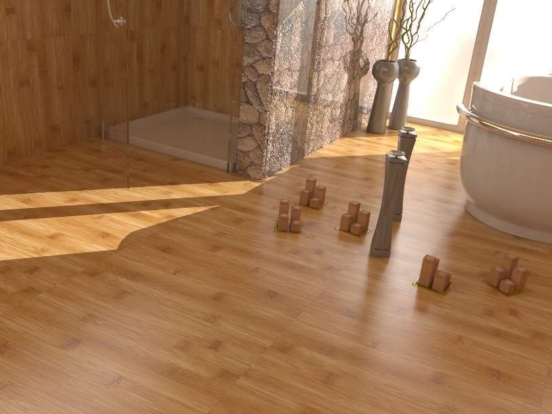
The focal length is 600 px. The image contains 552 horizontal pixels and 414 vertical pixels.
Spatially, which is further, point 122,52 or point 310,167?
point 310,167

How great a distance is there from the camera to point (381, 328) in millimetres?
2149

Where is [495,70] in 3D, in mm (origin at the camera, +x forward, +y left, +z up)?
(4653, -1702, 1056)

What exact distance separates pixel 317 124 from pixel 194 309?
2035mm

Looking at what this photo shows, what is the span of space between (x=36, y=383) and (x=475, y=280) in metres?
1.75

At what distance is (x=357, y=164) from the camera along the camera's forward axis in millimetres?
3861

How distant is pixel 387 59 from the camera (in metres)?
4.41

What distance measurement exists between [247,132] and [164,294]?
1359mm

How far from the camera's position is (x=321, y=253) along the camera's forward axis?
266cm

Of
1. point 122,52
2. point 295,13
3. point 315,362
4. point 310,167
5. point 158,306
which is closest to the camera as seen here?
point 315,362

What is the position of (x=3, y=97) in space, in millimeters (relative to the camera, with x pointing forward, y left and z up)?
(3190, 1449, 579)

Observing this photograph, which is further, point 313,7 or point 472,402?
point 313,7

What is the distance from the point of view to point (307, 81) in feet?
11.7

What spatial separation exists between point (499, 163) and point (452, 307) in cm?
88

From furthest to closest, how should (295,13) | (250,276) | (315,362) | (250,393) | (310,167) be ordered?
(310,167)
(295,13)
(250,276)
(315,362)
(250,393)

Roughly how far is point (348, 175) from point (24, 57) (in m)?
1.95

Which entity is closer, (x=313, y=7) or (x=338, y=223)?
(x=338, y=223)

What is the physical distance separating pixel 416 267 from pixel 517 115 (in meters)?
0.84

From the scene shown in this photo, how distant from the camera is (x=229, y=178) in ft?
11.2

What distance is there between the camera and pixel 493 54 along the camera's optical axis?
4.63 meters

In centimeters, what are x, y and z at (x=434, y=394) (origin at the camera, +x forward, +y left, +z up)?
(184, -49, -58)

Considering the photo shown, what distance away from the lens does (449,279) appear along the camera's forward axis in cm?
248

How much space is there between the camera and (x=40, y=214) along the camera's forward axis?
2.77m
